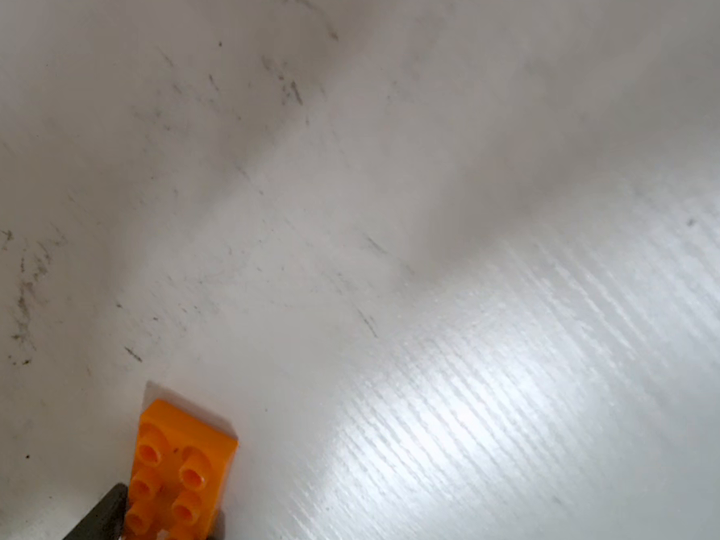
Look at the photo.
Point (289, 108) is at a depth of 13 cm.
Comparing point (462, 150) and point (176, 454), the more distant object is point (176, 454).
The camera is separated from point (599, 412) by 14 cm.
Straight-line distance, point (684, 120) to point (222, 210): 10 cm.
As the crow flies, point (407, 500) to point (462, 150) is 10 cm.
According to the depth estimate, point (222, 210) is 14 cm from the camera.
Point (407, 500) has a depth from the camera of 16 cm.
